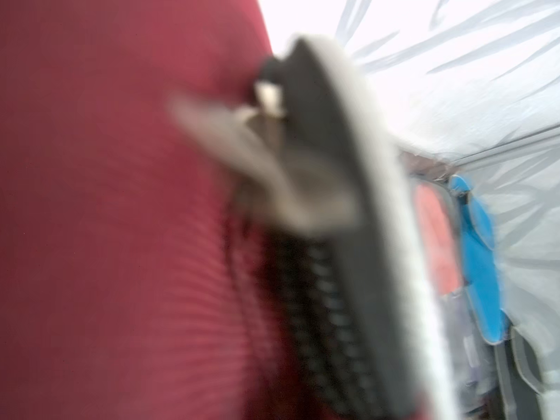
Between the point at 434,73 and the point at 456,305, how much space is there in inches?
11.28

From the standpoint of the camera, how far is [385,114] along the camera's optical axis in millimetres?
368

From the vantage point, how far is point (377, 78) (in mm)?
284

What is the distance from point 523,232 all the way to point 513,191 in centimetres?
9.1

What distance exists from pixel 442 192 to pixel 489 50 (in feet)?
0.622

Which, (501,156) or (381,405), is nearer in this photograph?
(381,405)

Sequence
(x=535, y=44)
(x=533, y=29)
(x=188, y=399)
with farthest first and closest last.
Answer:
(x=535, y=44) > (x=533, y=29) > (x=188, y=399)

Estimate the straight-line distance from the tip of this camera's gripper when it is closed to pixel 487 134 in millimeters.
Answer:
664

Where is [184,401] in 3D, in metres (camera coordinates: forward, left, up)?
(0.059, 0.025, -0.046)

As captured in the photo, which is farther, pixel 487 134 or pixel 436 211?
pixel 487 134

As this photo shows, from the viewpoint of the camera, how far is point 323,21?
19.8cm

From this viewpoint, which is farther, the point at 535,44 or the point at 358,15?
the point at 535,44

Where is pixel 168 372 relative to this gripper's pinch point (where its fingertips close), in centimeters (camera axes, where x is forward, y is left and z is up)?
(-3.9, 2.0, 1.3)

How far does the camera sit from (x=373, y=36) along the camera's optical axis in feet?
0.739

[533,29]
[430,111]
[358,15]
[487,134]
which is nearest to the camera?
[358,15]

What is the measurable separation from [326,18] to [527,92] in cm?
40.2

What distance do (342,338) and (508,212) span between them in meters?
0.766

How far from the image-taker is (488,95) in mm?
378

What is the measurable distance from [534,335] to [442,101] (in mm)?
587

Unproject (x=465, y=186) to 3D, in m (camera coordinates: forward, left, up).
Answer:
(0.449, -0.331, 0.039)

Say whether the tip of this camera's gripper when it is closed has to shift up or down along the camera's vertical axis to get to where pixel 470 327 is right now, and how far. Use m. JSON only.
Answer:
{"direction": "down", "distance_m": 0.107}

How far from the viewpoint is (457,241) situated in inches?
15.98

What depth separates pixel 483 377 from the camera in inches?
13.30

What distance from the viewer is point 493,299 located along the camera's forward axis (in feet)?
1.386

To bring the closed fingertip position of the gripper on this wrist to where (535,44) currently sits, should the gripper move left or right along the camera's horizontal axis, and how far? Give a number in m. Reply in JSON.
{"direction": "right", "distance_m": 0.294}

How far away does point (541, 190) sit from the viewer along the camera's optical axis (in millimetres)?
577

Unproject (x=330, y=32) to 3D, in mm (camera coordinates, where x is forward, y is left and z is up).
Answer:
(209, -43, 146)
